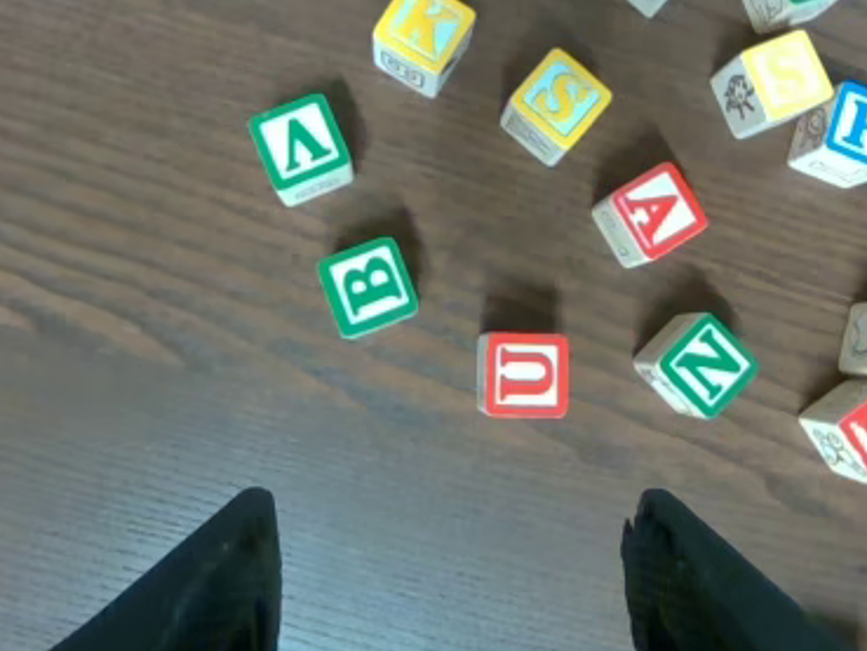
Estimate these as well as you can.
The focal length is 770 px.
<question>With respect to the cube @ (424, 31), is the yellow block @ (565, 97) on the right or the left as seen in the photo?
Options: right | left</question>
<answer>right</answer>
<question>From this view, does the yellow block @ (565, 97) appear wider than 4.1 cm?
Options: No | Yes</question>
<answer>No</answer>
